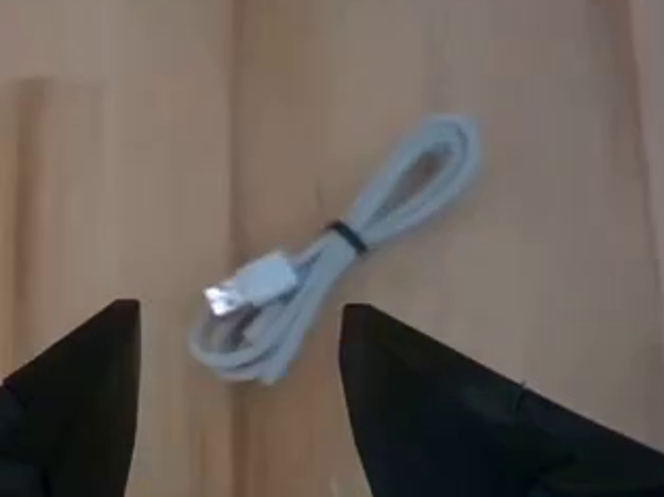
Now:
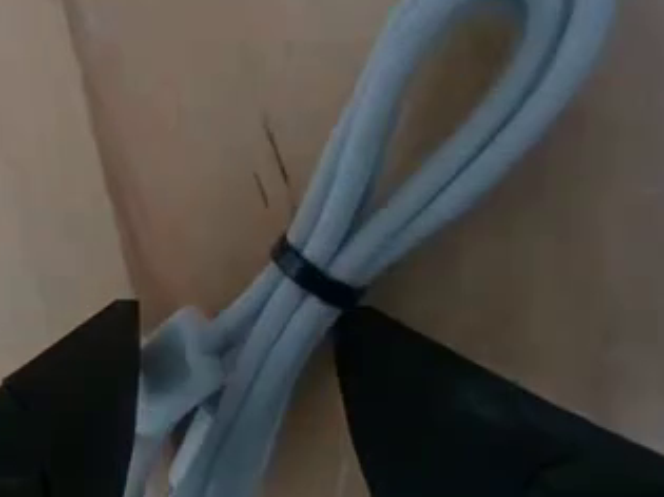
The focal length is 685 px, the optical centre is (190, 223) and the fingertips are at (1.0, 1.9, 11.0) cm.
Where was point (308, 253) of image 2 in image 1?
[353, 227]
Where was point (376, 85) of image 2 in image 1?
[399, 166]
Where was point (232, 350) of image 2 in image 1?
[305, 269]
